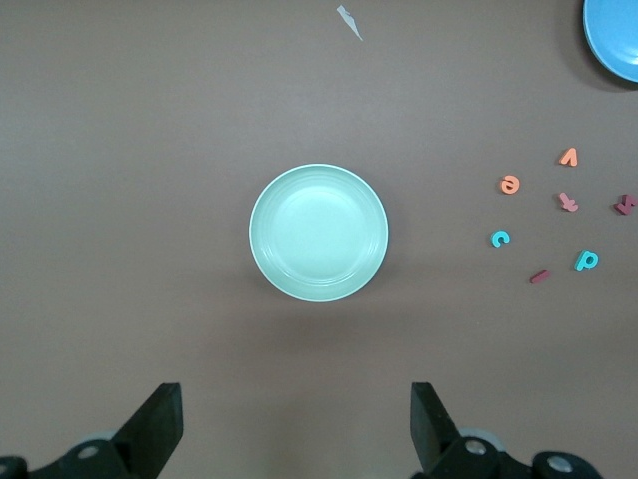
What depth would a depth sensor at the camera report for the surface at (497, 190)? (Unit: cm) Round it. Format: JSON
Answer: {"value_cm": 56}
For this image, determine the depth of the surface at (8, 305). (Unit: cm) Round it. Format: JSON
Answer: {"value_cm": 61}
Under 130 centimeters from the camera, the surface at (620, 198)? Format: JSON
Answer: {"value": true}
If I'm looking through this camera, how far away is the surface at (100, 160)? (Unit: cm) Round it. Format: JSON
Answer: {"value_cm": 57}
So how far away from us is the surface at (606, 372) in this picture? (Unit: cm) Round it. Format: JSON
Answer: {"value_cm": 59}
The surface at (158, 276) is how far from the camera? (Unit: cm) Round it. Format: JSON
Answer: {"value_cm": 60}
Where along the depth axis is the surface at (30, 69), counting from the camera? (Unit: cm) Round it. Format: JSON
Answer: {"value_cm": 56}
